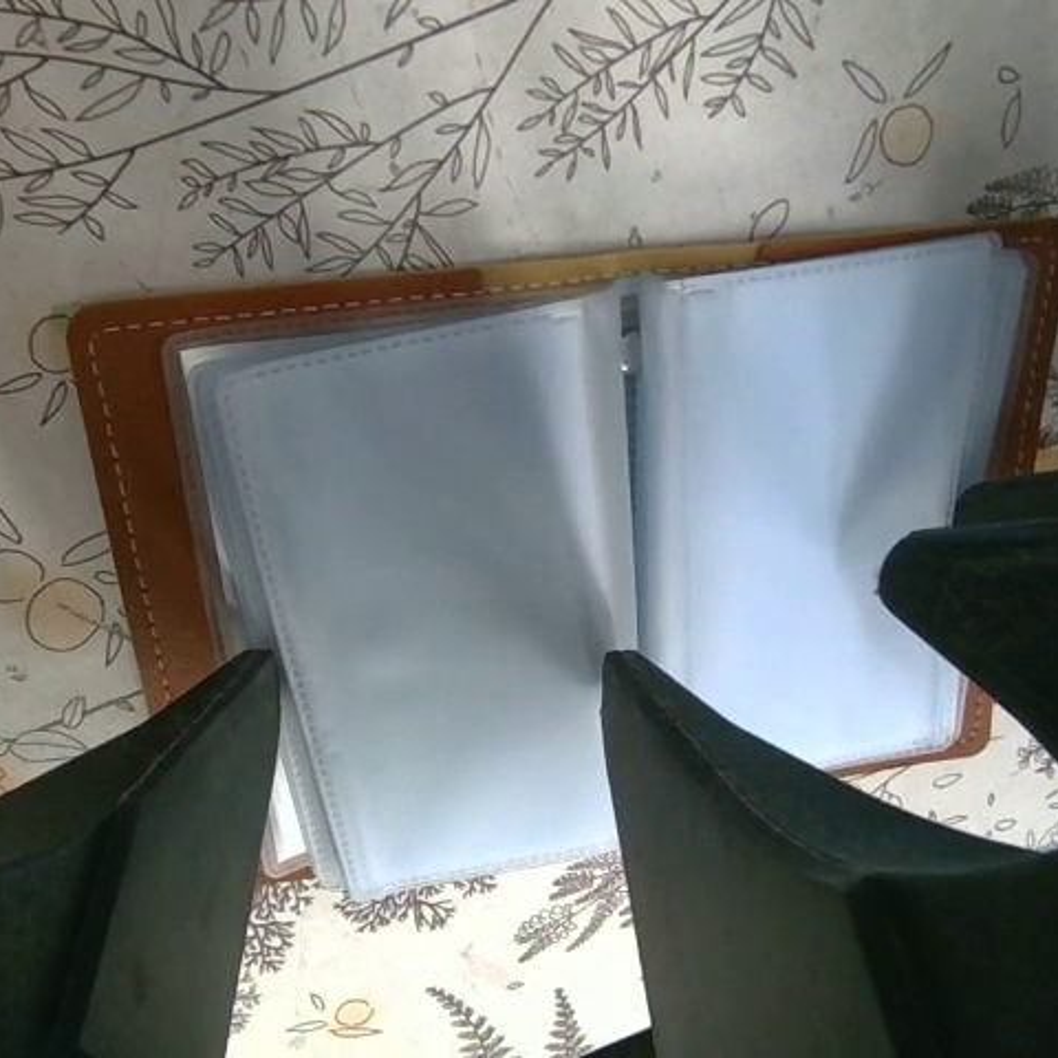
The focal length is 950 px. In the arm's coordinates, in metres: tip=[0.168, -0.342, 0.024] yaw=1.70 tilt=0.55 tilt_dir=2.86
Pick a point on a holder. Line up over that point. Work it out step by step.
Holder: pixel (556, 483)
Going straight down, the gripper lands at: (441, 651)
Offset right in the picture ≈ 0.018 m
Offset up in the picture ≈ 0.027 m
Picture right, in the arm's axes = (cos(yaw), sin(yaw)) = (cos(1.70), sin(1.70)) = (-0.129, 0.992)
Picture up, in the arm's axes = (-sin(yaw), cos(yaw)) = (-0.992, -0.129)
Move = offset right × picture right + offset up × picture up = 0.018 × (-0.129, 0.992) + 0.027 × (-0.992, -0.129) = (-0.029, 0.014) m
Goal = tip + move = (0.168, -0.342) + (-0.029, 0.014) = (0.139, -0.328) m
Length of the move = √((-0.029)² + 0.014²) = 0.032 m
Lined up before the move (within 0.02 m)? 0.032 ≥ 0.02, so no
